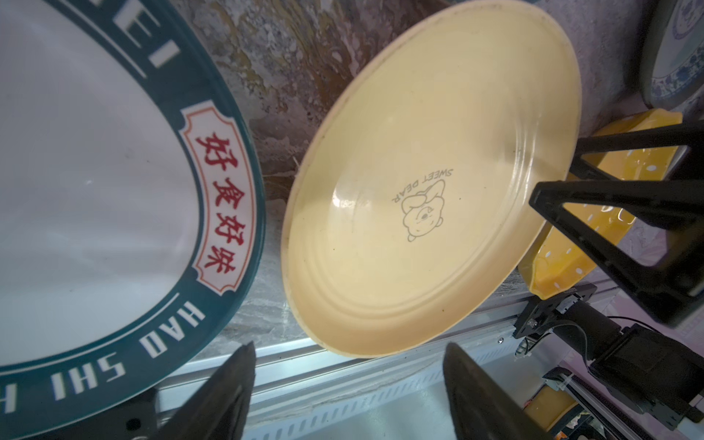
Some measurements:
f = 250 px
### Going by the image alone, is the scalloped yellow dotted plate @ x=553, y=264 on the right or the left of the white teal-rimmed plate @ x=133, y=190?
right

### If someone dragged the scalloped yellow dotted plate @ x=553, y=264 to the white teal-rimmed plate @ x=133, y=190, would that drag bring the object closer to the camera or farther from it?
closer

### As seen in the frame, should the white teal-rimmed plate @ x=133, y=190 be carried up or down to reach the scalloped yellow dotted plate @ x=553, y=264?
down

